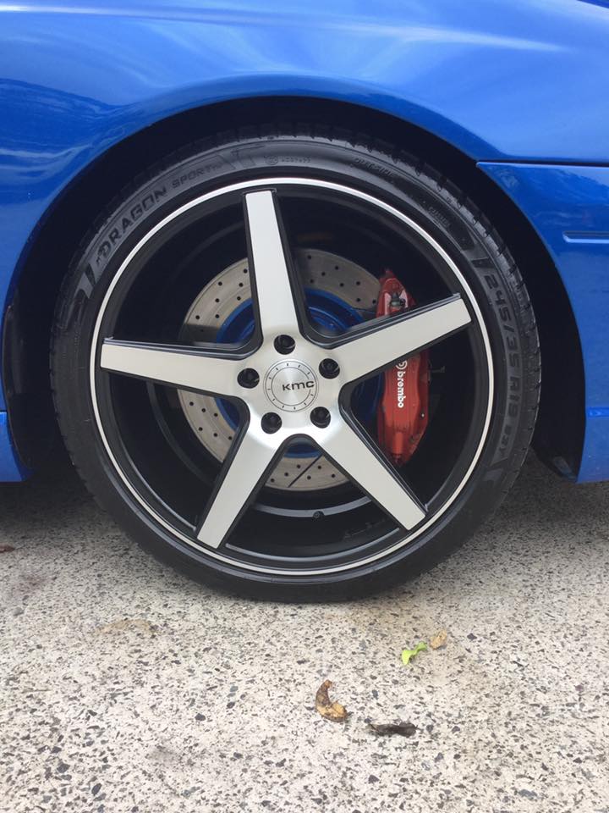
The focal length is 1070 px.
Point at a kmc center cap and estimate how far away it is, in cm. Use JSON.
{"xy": [291, 385], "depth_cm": 138.9}
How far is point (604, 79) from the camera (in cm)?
128.2
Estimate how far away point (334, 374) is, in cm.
138.6
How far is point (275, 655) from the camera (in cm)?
137.2
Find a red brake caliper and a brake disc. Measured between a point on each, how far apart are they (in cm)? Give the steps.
Red brake caliper: at (402, 385), depth ≈ 148.0 cm
Brake disc: at (210, 329), depth ≈ 153.2 cm
Difference in the image plane ≈ 28.2 cm
Depth difference = 153.2 − 148.0 = 5.2 cm
Straight-line distance = √(difference in the image plane² + depth difference²) = √(28.2² + 5.2²) = 28.7 cm
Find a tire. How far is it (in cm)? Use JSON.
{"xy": [325, 295], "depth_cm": 151.9}
